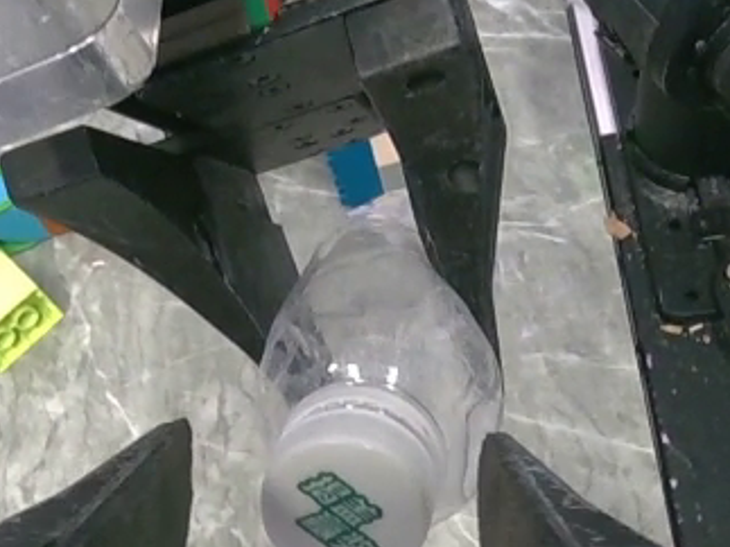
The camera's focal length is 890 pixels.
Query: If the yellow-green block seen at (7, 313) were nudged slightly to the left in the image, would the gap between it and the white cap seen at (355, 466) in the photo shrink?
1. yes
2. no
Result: 2
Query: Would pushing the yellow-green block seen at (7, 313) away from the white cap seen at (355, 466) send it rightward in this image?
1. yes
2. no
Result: 2
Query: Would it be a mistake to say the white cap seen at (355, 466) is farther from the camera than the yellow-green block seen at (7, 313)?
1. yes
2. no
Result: 1
